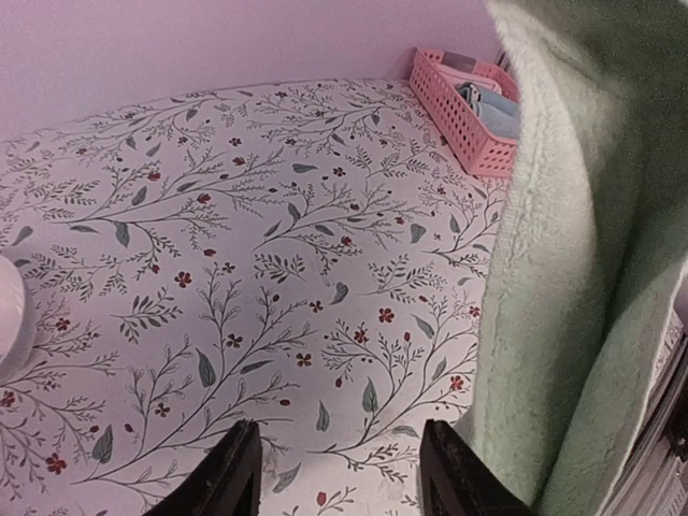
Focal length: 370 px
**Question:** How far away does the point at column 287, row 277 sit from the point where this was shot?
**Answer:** Maybe 351 millimetres.

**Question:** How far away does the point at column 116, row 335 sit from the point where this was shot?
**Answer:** Maybe 275 millimetres.

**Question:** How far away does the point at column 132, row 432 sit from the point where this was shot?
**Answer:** Maybe 234 millimetres.

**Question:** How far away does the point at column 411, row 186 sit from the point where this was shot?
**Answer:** Maybe 473 millimetres.

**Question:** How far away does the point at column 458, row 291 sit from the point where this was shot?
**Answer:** Maybe 388 millimetres.

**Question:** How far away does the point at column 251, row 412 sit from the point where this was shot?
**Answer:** Maybe 269 millimetres.

